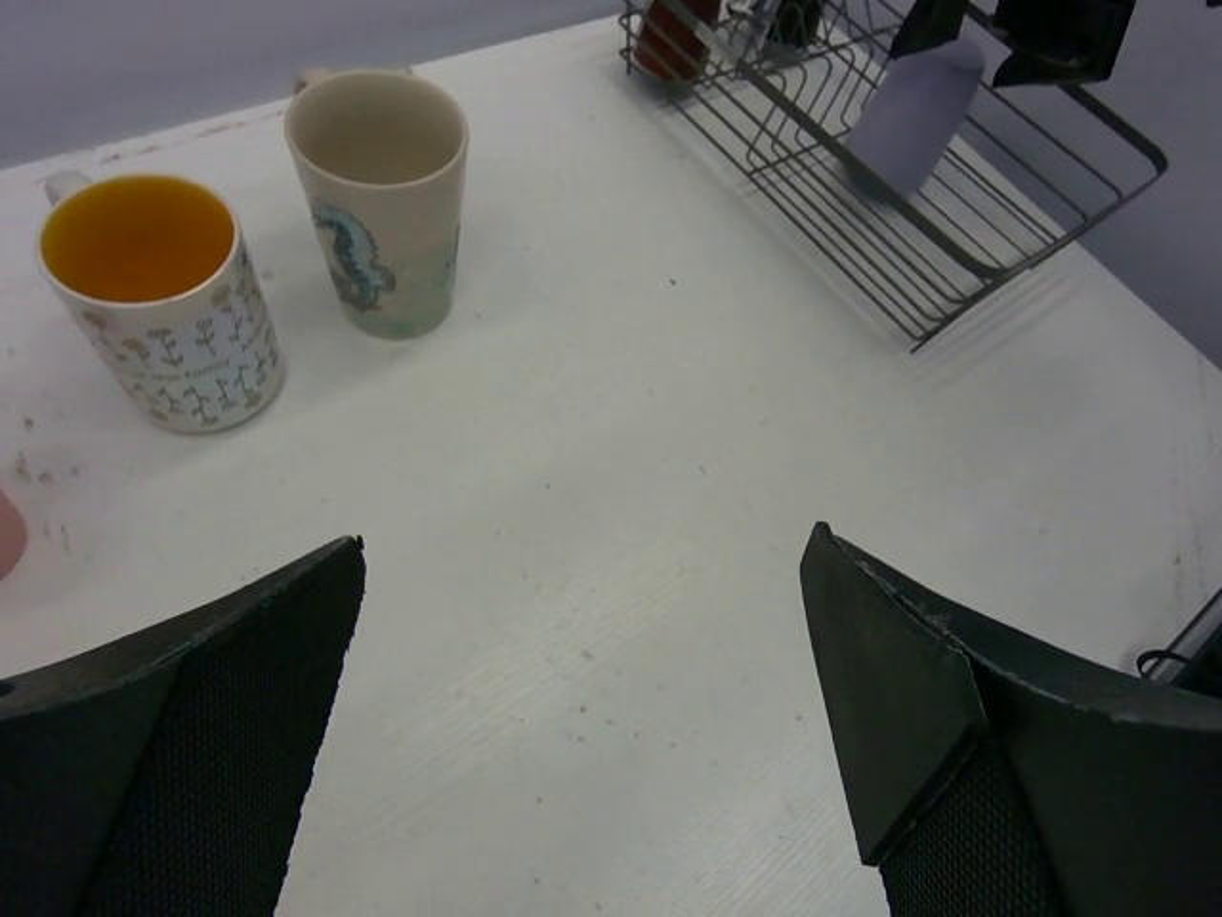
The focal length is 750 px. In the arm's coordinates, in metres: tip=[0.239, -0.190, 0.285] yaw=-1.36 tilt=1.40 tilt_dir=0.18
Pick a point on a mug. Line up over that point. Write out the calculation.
Mug: at (142, 253)
Going straight down, the gripper lands at: (511, 794)
Error right in the picture ≈ -0.218 m
Error up in the picture ≈ 0.244 m
Picture right, in the arm's axes = (cos(yaw), sin(yaw)) = (cos(-1.36), sin(-1.36)) = (0.209, -0.978)
Picture up, in the arm's axes = (-sin(yaw), cos(yaw)) = (0.978, 0.209)
Move = error right * picture right + error up * picture up = -0.218 * (0.209, -0.978) + 0.244 * (0.978, 0.209) = (0.193, 0.264) m
New position = tip + move = (0.239, -0.190) + (0.193, 0.264) = (0.432, 0.074) m
Distance to move = sqrt(0.193^2 + 0.264^2) = 0.327 m
Lined up before the move (within 0.02 m)? 0.327 >= 0.02, so no
